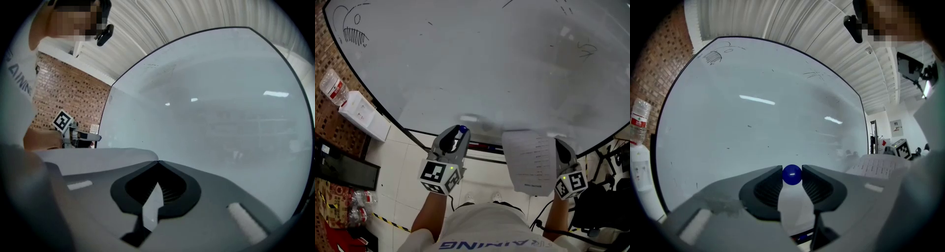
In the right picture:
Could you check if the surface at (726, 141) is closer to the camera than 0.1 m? no
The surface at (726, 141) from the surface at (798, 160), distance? about 184 mm
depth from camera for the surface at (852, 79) about 1299 mm
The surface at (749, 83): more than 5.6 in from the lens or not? yes
